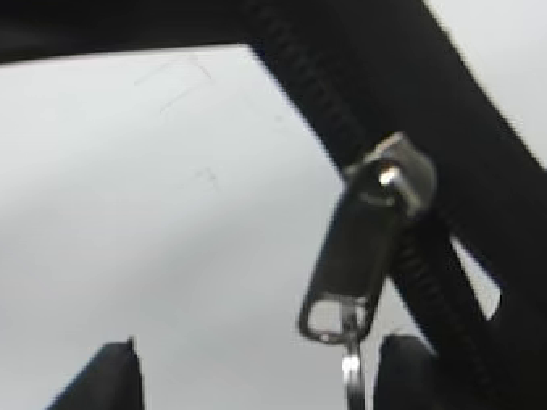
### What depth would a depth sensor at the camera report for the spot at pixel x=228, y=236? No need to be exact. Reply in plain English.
Approximately 37 cm.

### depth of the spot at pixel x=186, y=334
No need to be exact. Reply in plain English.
Somewhere near 35 cm.

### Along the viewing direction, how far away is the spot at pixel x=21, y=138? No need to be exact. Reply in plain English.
42 cm from the camera.

